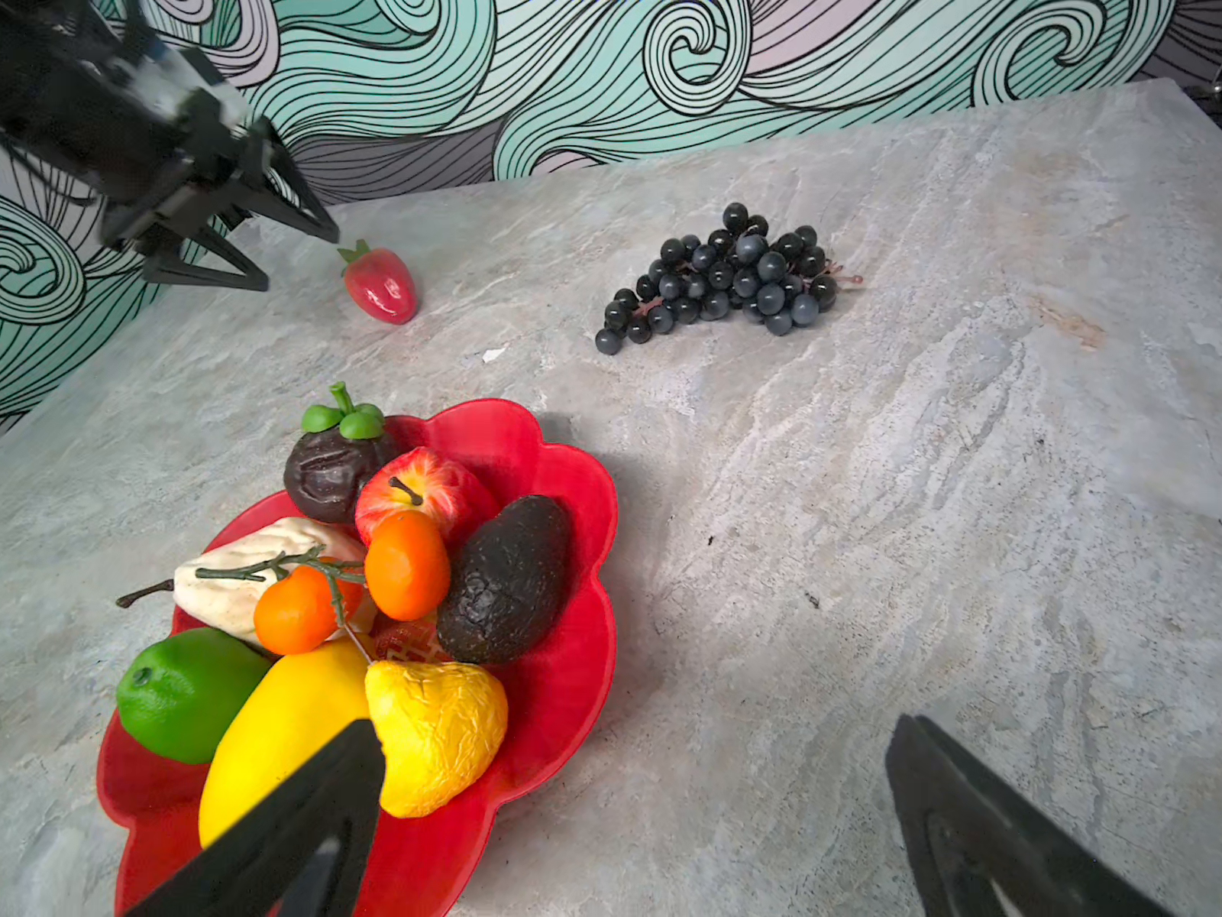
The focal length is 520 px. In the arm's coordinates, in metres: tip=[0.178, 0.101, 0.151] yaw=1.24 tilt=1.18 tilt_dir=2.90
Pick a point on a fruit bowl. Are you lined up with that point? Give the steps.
Fruit bowl: pixel (588, 490)
Spot straight below the gripper: (707, 838)
Offset right in the picture ~ -0.044 m
Offset up in the picture ~ 0.138 m
Picture right, in the arm's axes = (cos(yaw), sin(yaw)) = (cos(1.24), sin(1.24)) = (0.325, 0.946)
Picture up, in the arm's axes = (-sin(yaw), cos(yaw)) = (-0.946, 0.325)
Move = offset right * picture right + offset up * picture up = -0.044 * (0.325, 0.946) + 0.138 * (-0.946, 0.325) = (-0.145, 0.003) m
Goal = tip + move = (0.178, 0.101) + (-0.145, 0.003) = (0.033, 0.104) m
Distance to move = sqrt((-0.145)**2 + 0.003**2) = 0.145 m
Lined up (within 0.02 m)? 0.145 >= 0.02, so no
